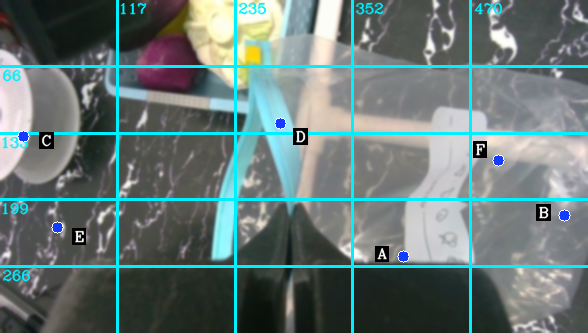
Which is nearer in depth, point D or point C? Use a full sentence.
Between point D and point C, the one more in the foreground is point D.
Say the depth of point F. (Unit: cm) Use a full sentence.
Point F sits 27.3 cm from the camera.
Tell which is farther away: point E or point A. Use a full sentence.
Given point E and point A, the farther one from the lens is point E.
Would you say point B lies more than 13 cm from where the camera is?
Yes.
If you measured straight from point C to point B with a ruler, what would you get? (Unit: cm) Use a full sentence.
Measured in 3D, the distance from point C to point B is 62.9 cm.
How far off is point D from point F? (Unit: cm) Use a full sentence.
The straight-line distance between point F and point D is 23.9 cm.
